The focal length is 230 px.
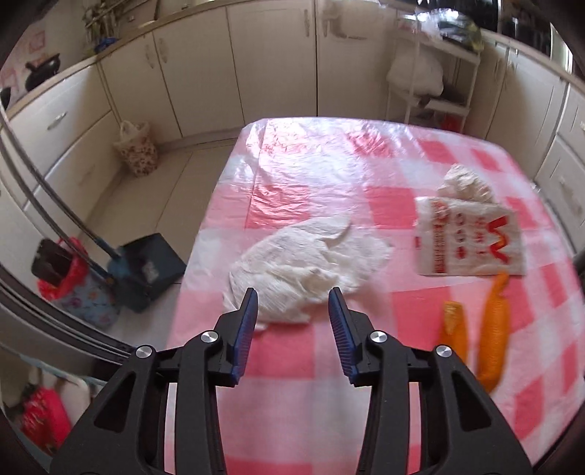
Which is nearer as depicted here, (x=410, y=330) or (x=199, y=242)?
(x=410, y=330)

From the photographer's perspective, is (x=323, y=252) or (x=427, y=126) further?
(x=427, y=126)

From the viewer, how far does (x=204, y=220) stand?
19.1 cm

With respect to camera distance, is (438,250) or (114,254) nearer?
(438,250)

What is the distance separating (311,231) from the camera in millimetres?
176

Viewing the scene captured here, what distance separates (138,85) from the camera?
0.73 meters

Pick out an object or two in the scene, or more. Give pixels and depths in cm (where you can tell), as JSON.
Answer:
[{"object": "cream cabinets", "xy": [278, 62], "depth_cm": 76.1}, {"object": "crumpled beige paper", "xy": [464, 183], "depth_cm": 16.3}, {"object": "pink checked table", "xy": [293, 402], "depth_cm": 10.3}, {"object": "red bag", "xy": [70, 281]}, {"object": "crumpled white plastic bag", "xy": [311, 263], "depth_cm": 15.4}, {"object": "patterned bag", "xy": [137, 150], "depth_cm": 86.5}]

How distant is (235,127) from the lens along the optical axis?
102.2 cm

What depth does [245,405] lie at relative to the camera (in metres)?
0.10

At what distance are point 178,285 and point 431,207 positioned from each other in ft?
2.21

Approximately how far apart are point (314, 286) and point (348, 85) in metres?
1.02

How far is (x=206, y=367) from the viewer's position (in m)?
0.07

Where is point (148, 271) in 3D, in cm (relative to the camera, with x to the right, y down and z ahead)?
(-46.2, 11.0, 62.3)

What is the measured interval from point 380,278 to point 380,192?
9.3 cm

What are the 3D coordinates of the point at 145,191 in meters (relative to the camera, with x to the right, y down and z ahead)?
(-0.707, -0.222, 0.913)

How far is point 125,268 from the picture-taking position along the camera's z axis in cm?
49.7

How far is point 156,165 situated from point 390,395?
51.12 inches

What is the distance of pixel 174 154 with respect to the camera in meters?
1.08
